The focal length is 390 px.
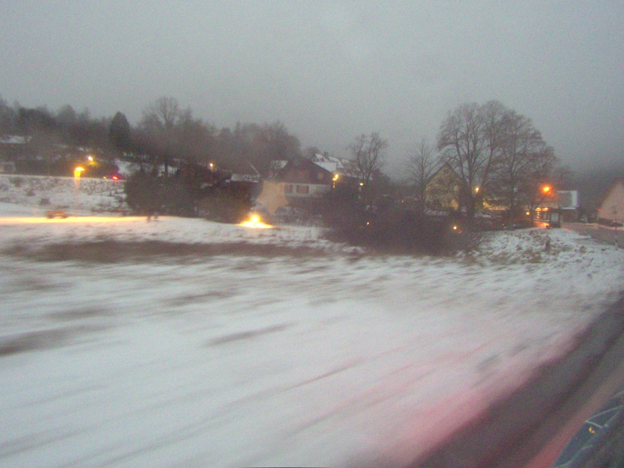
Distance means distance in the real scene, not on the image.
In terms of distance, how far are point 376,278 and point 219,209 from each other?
49.4 metres

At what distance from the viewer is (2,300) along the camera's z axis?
5420mm

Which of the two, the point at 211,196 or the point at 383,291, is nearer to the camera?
the point at 383,291

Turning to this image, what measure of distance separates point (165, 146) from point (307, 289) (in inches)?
2072

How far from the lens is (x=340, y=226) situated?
42279 mm

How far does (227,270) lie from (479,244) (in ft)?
89.1

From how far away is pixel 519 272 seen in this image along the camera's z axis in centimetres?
1258

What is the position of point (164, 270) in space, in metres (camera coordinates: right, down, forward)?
(-4.17, 1.00, 10.70)

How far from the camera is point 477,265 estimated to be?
44.1ft

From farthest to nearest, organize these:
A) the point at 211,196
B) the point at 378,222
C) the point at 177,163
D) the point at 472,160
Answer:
the point at 472,160 → the point at 177,163 → the point at 211,196 → the point at 378,222

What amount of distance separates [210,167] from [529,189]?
155 ft

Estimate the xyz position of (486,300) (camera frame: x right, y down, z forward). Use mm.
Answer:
(3612, 1322, 8324)

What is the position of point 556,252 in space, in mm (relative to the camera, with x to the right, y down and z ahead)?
(13022, 965, 21581)

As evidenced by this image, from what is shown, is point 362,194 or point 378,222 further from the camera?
point 362,194

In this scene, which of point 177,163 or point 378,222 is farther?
point 177,163

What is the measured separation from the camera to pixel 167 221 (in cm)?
4227

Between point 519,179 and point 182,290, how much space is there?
204 ft

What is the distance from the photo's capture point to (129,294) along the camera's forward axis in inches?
245

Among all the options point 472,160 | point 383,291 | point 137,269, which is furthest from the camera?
point 472,160

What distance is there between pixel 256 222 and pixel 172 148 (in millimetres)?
16114

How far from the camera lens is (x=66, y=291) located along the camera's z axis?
632cm

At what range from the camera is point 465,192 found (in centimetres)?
7436

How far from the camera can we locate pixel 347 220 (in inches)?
1604
